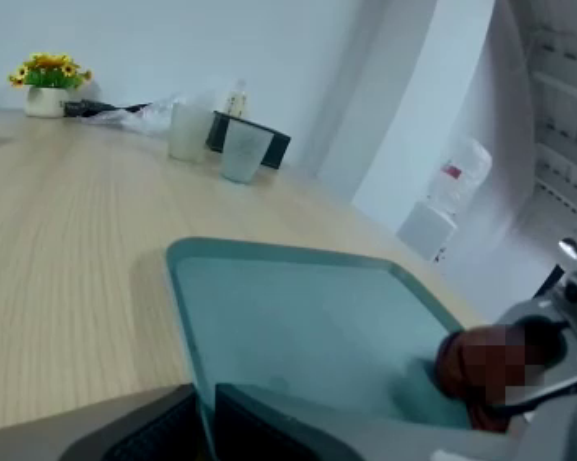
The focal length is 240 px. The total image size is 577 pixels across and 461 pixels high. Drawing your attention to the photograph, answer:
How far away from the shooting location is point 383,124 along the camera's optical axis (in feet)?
3.553

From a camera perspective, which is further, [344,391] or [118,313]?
[344,391]

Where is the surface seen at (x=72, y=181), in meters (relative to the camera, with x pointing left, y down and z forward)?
(0.232, -0.066, 0.204)

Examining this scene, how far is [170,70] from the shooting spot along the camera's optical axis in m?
0.699

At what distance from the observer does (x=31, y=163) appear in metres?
0.199

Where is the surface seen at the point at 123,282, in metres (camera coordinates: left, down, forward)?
(0.102, 0.031, 0.128)

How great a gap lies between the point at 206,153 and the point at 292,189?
0.715ft

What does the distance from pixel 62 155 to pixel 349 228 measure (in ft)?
1.644

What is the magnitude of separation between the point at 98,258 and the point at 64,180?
0.506 feet

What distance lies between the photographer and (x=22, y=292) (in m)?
0.080

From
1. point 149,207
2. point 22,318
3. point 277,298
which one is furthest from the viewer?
point 149,207

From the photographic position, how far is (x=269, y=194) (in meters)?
0.453

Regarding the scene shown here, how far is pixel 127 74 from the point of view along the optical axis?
2.035ft

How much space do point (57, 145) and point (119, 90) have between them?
501 millimetres

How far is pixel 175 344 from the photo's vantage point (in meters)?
0.111

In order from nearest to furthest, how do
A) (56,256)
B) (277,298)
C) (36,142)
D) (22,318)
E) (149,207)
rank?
(22,318)
(56,256)
(277,298)
(149,207)
(36,142)

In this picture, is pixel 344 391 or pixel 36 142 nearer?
pixel 344 391

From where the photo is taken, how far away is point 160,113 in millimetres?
563

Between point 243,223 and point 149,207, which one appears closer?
point 149,207

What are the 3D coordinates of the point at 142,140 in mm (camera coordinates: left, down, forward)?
(300, -208, 463)

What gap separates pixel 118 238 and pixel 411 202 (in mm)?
1520

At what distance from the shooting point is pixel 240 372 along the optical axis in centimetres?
12.2

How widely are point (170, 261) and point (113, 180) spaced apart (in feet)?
0.580
